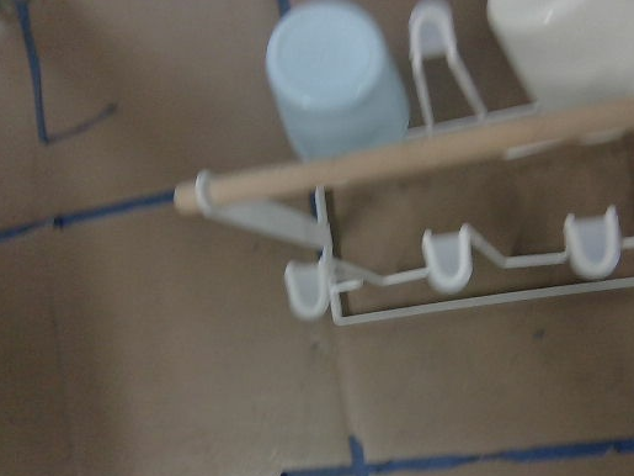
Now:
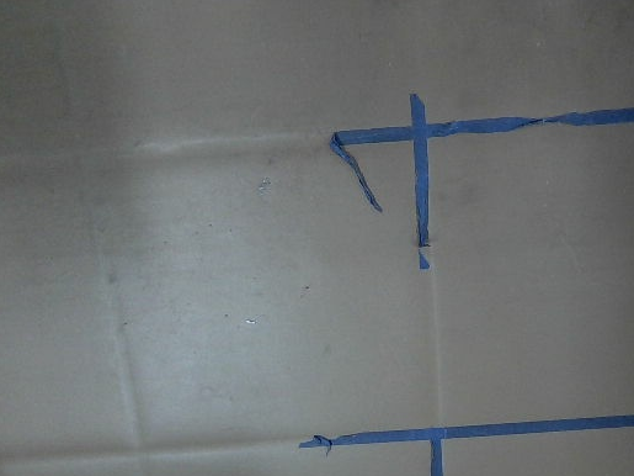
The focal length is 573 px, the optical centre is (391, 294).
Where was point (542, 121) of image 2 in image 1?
[480, 460]
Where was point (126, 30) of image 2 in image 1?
[115, 390]
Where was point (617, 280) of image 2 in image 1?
out of view
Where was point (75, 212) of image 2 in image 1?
out of view
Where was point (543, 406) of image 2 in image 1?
out of view
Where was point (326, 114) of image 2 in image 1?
[275, 457]
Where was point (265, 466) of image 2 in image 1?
out of view
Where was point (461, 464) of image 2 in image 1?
out of view
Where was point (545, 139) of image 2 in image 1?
out of view
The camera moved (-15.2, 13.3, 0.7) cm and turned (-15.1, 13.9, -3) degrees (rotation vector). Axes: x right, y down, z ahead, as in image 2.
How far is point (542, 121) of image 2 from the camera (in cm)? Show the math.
Same point in image 1: (480, 460)
Lens distortion: small
Corrected for the turn = (480, 460) rotated by (15.1, -13.9, 3) degrees = (334, 304)
Parallax in x = 334 − 542 = -208 px
Pixels from centre = 334 − 391 = -57 px
Depth = (focal length × move right − pixels from centre × move ahead) / parallax = (573 × (-15.2) − (-57) × 0.7) / (-208) = (-8709.6 − (-39.9)) / (-208) = -8669.7 / (-208) = 41.7 cm
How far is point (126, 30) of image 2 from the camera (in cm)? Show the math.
Same point in image 1: (115, 390)
Lens distortion: small
Corrected for the turn = (115, 390) rotated by (15.1, -13.9, 3) degrees = (-82, 219)
Parallax in x = -82 − 126 = -208 px
Pixels from centre = -82 − 391 = -473 px
Depth = (focal length × move right − pixels from centre × move ahead) / parallax = (573 × (-15.2) − (-473) × 0.7) / (-208) = (-8709.6 − (-331.1)) / (-208) = -8378.5 / (-208) = 40.3 cm
